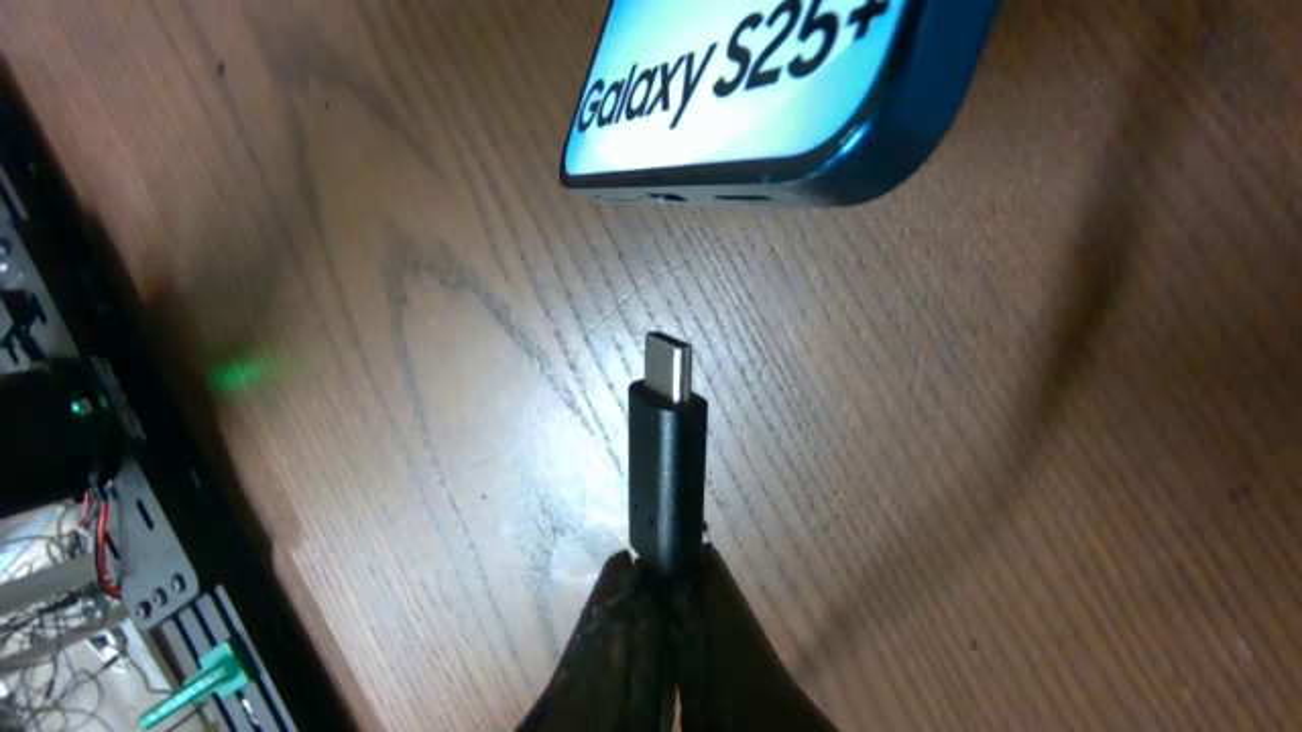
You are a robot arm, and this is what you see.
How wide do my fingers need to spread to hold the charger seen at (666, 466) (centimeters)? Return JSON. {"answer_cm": 1.0}
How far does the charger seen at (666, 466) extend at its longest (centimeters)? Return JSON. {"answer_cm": 3.1}
